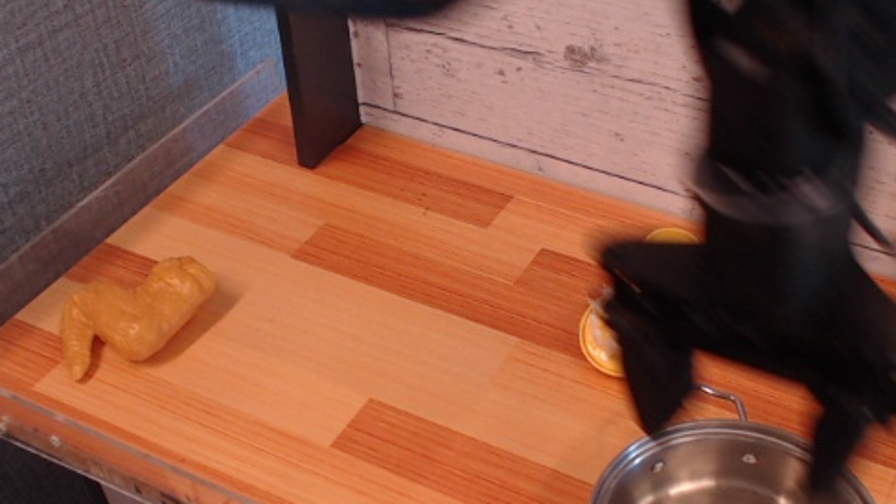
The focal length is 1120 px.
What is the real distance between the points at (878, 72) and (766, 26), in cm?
2.7
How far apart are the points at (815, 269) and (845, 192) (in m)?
0.022
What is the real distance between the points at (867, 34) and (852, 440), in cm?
10.9
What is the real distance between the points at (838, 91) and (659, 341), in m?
0.105
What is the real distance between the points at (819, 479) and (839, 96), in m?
0.124
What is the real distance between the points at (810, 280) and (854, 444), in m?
0.047
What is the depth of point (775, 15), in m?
0.253
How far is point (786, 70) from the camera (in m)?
0.240
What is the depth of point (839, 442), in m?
0.307
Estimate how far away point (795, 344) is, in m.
0.315
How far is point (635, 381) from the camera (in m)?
0.340
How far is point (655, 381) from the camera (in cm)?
33.5
